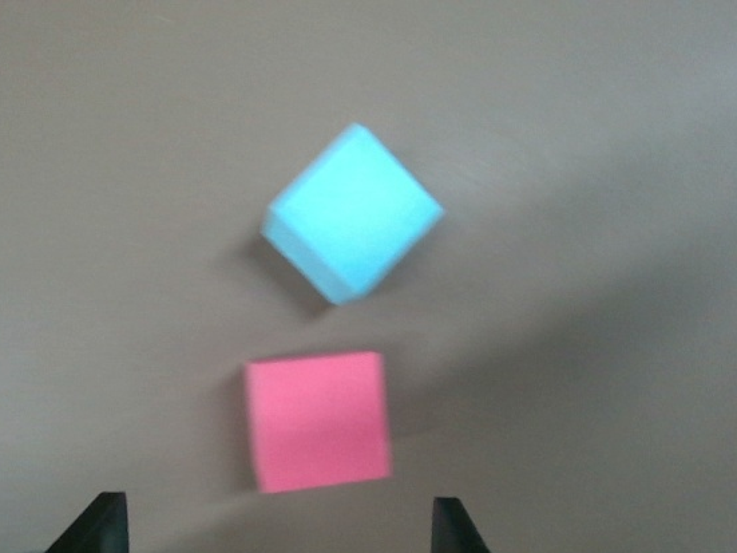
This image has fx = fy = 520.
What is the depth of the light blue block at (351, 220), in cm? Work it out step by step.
True size ≈ 6.2 cm
Endpoints: (303, 170), (395, 264)
Size in pixels = √((395 - 303)² + (264 - 170)²) = 132 px
Depth = focal length · true size / size in pixels = 520 · 6.2 / 132 = 24.4 cm
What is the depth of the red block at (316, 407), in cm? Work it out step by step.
True size ≈ 5.9 cm
Endpoints: (312, 357), (323, 486)
Size in pixels = √((323 - 312)² + (486 - 357)²) = 129 px
Depth = focal length · true size / size in pixels = 520 · 5.9 / 129 = 23.8 cm
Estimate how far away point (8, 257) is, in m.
0.27
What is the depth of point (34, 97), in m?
0.28
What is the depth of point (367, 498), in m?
0.30
